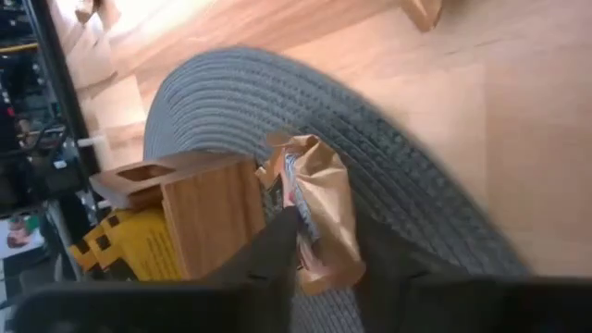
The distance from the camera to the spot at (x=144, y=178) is 157 millimetres.
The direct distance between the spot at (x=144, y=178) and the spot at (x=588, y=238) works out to 172 millimetres.
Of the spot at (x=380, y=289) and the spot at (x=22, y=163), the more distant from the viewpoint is the spot at (x=22, y=163).
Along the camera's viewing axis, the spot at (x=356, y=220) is 93 millimetres out.
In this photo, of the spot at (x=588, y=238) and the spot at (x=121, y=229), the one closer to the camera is the spot at (x=588, y=238).
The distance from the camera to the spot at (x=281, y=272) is 62 millimetres.
